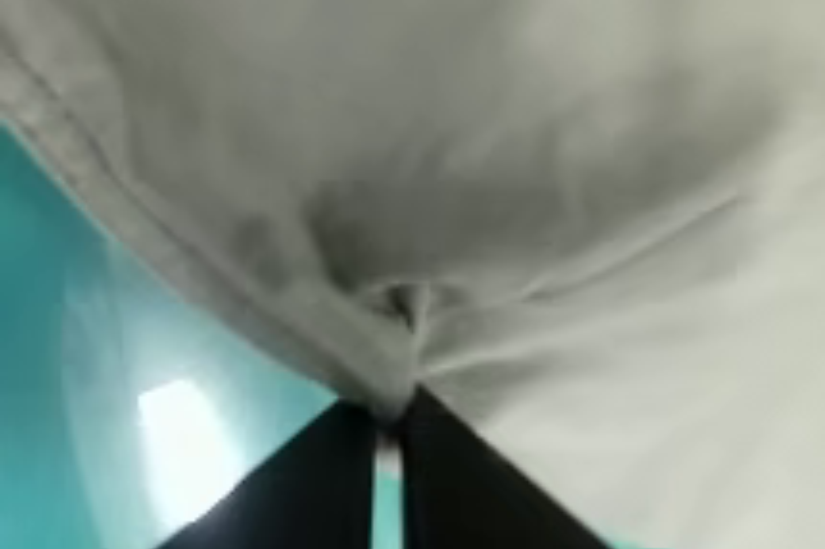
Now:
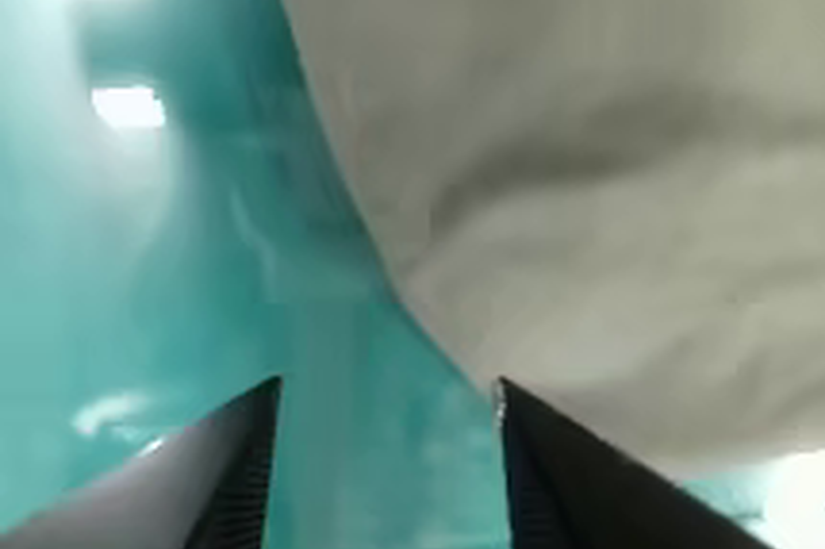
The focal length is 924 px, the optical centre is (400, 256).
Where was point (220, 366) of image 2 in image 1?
out of view
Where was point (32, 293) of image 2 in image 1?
out of view
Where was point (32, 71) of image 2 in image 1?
out of view
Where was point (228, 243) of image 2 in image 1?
out of view
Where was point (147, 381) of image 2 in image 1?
out of view
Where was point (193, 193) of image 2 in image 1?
out of view
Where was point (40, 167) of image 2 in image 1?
out of view
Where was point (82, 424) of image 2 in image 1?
out of view
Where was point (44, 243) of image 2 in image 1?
out of view
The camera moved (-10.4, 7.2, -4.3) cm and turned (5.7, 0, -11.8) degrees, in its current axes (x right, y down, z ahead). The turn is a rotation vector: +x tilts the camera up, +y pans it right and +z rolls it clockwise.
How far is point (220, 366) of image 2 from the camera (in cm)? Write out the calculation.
In image 1: out of view, so can't triangulate
Depth: about 26.1 cm
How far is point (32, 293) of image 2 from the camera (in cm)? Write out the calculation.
In image 1: out of view, so can't triangulate
Depth: about 24.0 cm
